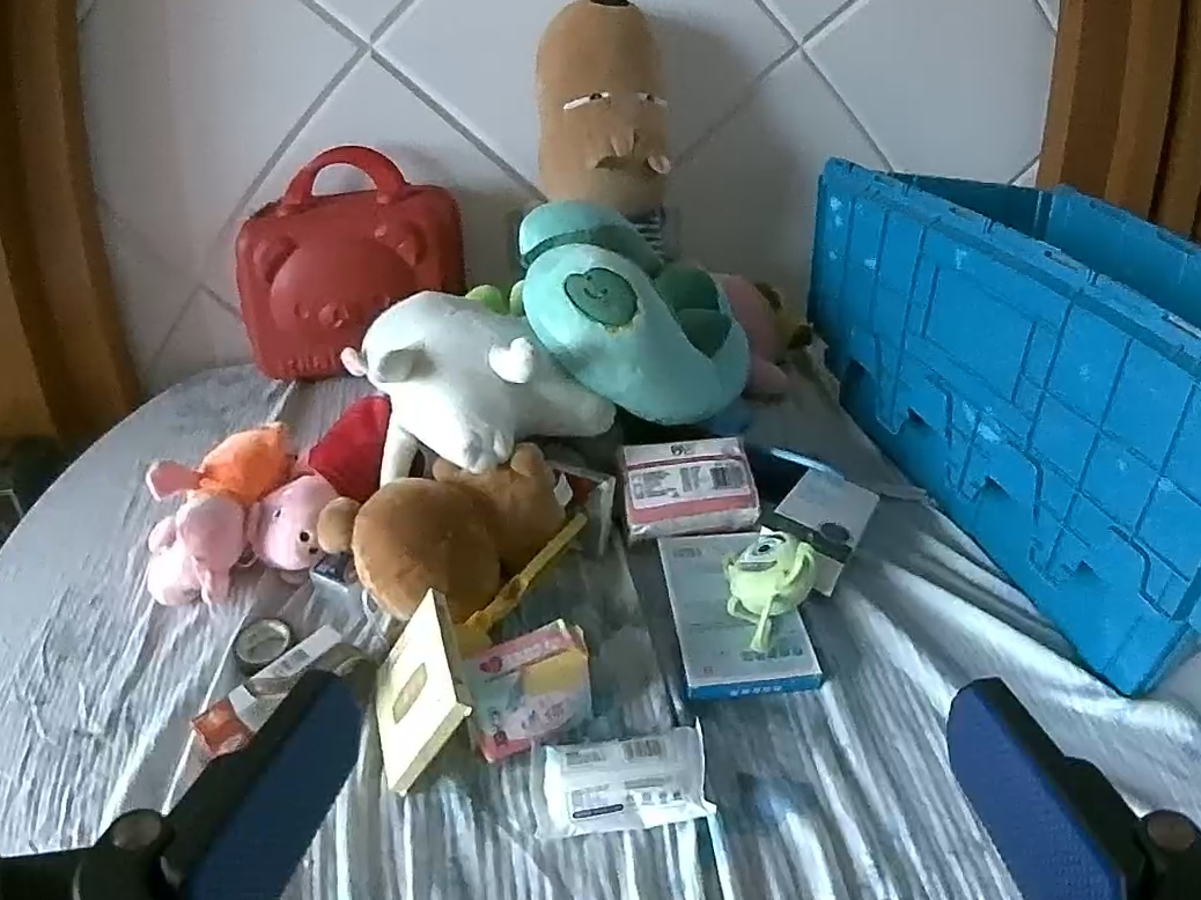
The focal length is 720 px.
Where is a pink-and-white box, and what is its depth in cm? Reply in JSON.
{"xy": [691, 486], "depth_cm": 60.3}
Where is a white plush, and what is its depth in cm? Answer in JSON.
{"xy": [477, 388], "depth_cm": 54.8}
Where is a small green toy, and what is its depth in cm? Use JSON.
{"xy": [772, 578], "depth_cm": 50.7}
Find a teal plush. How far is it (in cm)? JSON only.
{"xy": [639, 330], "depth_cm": 55.5}
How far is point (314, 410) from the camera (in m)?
0.806
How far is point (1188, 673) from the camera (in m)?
0.485
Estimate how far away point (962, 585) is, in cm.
58.8
